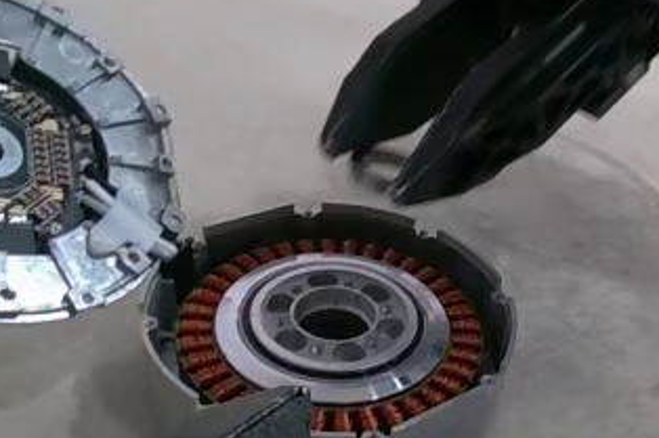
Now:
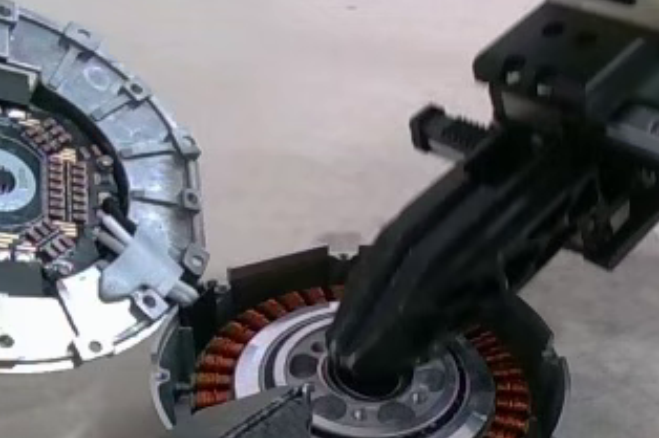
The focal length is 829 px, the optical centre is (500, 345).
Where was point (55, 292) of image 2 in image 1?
[47, 250]
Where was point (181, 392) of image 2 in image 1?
[167, 340]
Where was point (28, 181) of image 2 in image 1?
[15, 150]
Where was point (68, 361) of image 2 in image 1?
[64, 311]
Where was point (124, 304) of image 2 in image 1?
[111, 260]
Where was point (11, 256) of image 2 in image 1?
[5, 219]
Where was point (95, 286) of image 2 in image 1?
[83, 244]
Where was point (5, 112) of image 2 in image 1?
out of view
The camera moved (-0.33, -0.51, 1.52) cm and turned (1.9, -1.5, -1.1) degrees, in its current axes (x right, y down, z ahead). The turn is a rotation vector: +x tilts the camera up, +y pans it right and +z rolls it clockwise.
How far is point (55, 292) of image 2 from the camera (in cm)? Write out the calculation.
Match in image 1: (47, 250)
Lens distortion: too large to triangulate
Depth by eye ~ 16.3 cm
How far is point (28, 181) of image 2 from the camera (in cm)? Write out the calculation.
Match in image 1: (15, 150)
Lens distortion: too large to triangulate
Depth by eye ~ 16.9 cm
